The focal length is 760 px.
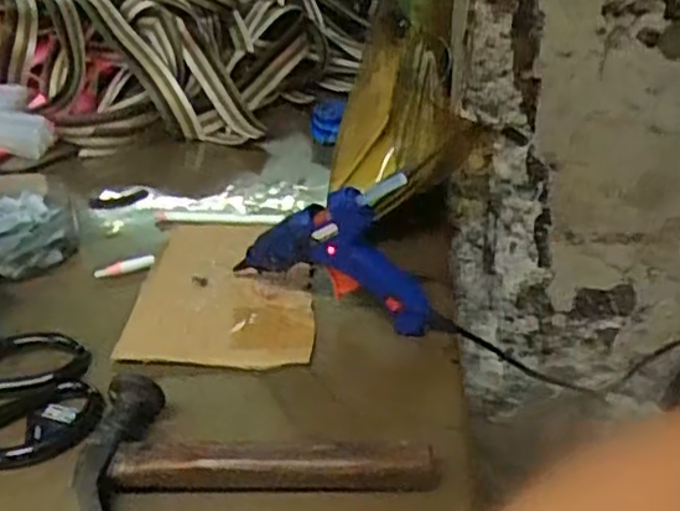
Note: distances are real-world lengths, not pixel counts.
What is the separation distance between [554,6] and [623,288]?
0.229 meters

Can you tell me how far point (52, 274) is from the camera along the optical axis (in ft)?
1.866

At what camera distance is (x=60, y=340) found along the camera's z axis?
50.0 centimetres

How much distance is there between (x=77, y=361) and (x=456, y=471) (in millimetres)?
245

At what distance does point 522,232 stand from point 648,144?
0.374 ft

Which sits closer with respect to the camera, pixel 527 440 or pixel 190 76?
pixel 527 440

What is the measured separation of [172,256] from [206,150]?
220mm

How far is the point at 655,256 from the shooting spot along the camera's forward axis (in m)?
0.568

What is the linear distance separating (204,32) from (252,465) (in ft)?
1.882

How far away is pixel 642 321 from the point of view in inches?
23.76

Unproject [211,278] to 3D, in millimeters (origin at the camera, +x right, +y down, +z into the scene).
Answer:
(-96, 17, 567)

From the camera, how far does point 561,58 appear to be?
1.613ft

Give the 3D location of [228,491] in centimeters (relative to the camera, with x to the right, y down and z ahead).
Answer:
(-6.0, 12.7, 40.8)

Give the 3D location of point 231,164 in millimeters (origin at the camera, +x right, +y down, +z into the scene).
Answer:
(-111, -93, 773)

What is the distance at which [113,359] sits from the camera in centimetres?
49.7

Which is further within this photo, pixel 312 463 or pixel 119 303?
pixel 119 303

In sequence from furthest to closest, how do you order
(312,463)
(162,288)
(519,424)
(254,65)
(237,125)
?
(254,65) > (237,125) > (519,424) > (162,288) > (312,463)

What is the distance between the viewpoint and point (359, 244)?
19.86 inches

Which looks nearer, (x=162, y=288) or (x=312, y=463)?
(x=312, y=463)

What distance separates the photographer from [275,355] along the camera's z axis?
50.3cm

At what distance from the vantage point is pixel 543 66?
49.7cm

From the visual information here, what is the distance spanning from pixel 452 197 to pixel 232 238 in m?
0.191

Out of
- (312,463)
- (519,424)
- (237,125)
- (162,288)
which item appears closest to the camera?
(312,463)
